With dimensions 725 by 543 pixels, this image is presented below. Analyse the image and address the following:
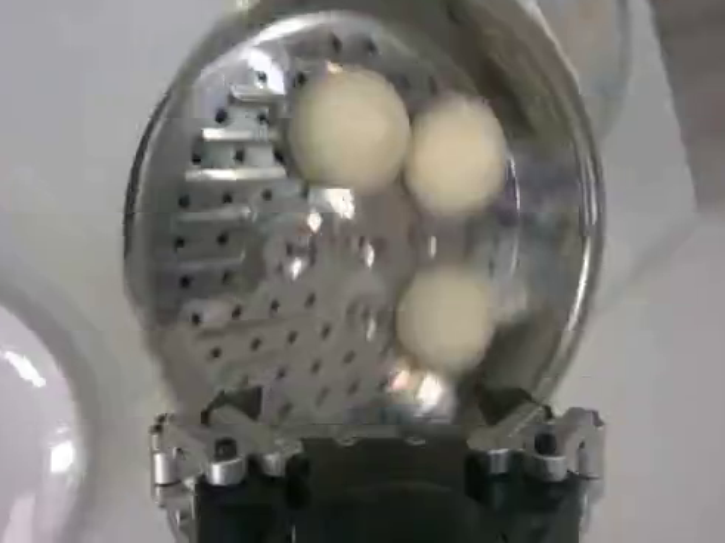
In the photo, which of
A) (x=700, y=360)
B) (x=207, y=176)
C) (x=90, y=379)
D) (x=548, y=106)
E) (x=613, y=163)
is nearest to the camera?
(x=207, y=176)

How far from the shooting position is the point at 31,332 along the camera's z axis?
1.148 feet

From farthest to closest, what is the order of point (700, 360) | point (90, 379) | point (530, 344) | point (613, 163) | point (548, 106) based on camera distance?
point (613, 163) → point (700, 360) → point (90, 379) → point (530, 344) → point (548, 106)

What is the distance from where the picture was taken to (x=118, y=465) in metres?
0.405

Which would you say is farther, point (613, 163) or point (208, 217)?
point (613, 163)

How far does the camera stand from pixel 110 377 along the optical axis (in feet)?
1.294

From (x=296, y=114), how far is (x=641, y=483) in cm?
48.4

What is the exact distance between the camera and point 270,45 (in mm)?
270

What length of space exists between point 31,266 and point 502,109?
366 mm

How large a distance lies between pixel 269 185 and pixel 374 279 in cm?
9.5

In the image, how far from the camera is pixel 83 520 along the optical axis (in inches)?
15.64

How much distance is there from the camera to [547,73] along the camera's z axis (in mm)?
292

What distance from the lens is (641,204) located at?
0.676 metres

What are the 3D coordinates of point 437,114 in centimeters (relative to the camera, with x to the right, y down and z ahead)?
(4.7, -9.9, 30.8)

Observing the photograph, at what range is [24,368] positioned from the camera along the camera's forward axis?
352 millimetres

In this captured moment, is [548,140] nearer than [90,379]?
Yes

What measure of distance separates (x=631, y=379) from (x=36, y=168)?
621 millimetres

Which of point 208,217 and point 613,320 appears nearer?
point 208,217

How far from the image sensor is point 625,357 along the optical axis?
1.907 ft

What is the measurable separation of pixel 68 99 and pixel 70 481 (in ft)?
0.998

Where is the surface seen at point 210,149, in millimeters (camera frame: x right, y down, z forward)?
(-86, -69, 270)

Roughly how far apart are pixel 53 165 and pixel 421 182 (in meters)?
0.280

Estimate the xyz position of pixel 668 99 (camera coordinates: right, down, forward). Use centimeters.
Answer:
(41.8, -23.5, 67.0)
